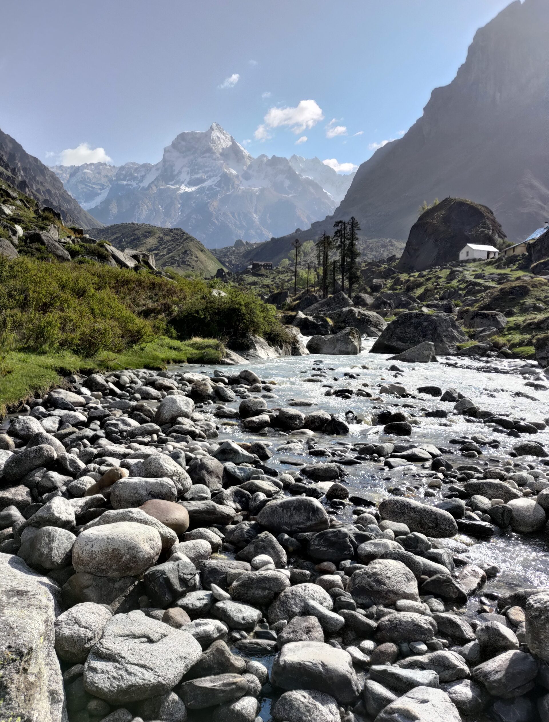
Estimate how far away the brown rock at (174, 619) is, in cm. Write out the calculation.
Edges: (161, 618), (190, 618)
Real span ≈ 30.0 cm
Span in pixels = 190 - 161 = 29 px
Focal length ≈ 430 px
Distance from the camera = focal length × real span / span in pixels = 430 × 30.0 / 29 = 444.8 cm
